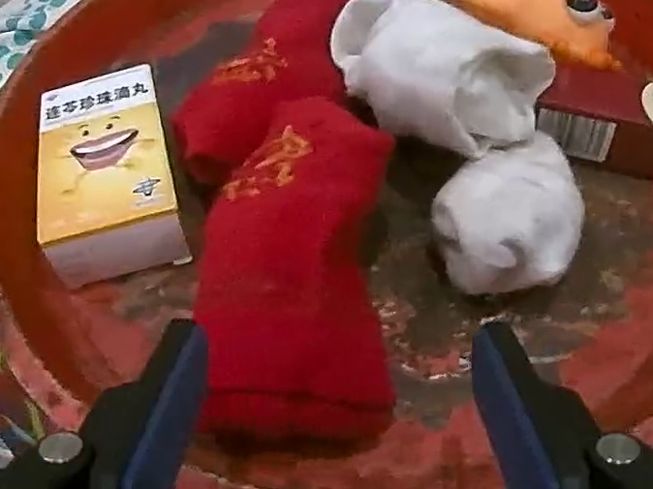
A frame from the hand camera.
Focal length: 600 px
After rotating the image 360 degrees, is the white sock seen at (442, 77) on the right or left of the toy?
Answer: Left.
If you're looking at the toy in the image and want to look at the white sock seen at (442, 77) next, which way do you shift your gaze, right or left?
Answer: Left.
